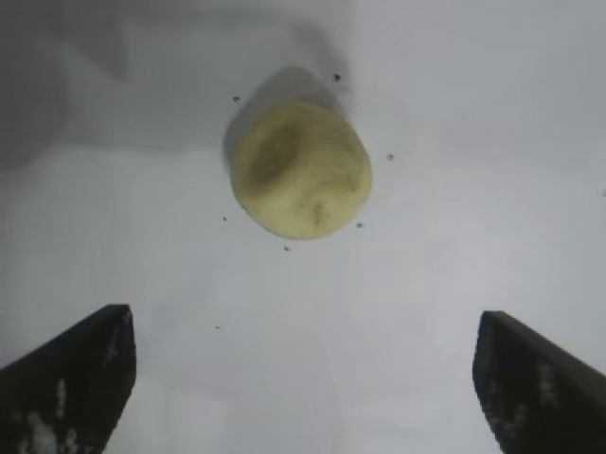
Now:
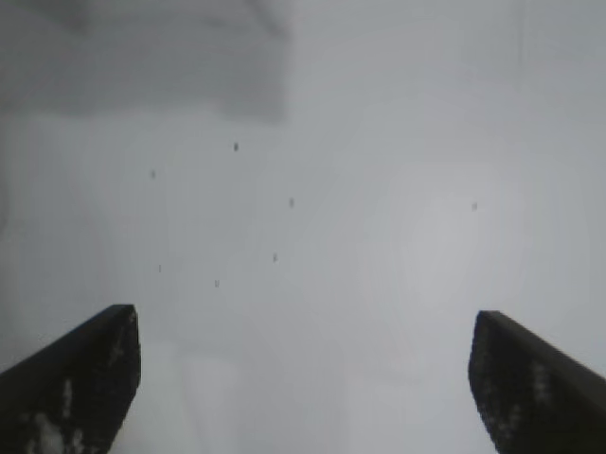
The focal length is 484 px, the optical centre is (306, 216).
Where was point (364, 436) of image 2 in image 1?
[440, 416]
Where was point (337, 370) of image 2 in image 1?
[423, 331]
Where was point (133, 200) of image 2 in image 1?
[223, 88]
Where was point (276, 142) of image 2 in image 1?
[402, 39]
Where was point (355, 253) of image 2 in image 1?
[471, 190]
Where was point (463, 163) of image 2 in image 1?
out of view
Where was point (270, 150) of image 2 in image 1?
[393, 49]
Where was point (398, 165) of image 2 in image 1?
[542, 88]
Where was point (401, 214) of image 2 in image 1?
[535, 150]
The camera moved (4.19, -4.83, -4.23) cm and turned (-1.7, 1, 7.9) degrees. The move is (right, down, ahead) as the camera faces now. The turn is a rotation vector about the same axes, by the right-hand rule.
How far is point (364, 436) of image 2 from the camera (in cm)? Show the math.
Same point in image 1: (440, 416)
Lens distortion: small
Corrected for the turn = (440, 416) rotated by (1.7, -1, -7.9) degrees = (454, 379)
Disparity in x = 454 − 364 = 90 px
Pixels from centre = 454 − 306 = 148 px
Depth = (focal length × move right − pixels from centre × move ahead) / disparity = (484 × 4.19 − 148 × (-4.23)) / 90 = (2027.96 − (-626.04)) / 90 = 2654 / 90 = 29.5 cm
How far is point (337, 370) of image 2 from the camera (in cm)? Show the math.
Same point in image 1: (423, 331)
Lens distortion: small
Corrected for the turn = (423, 331) rotated by (1.7, -1, -7.9) degrees = (427, 299)
Disparity in x = 427 − 337 = 90 px
Pixels from centre = 427 − 306 = 121 px
Depth = (focal length × move right − pixels from centre × move ahead) / disparity = (484 × 4.19 − 121 × (-4.23)) / 90 = (2027.96 − (-511.83)) / 90 = 2539.79 / 90 = 28.2 cm
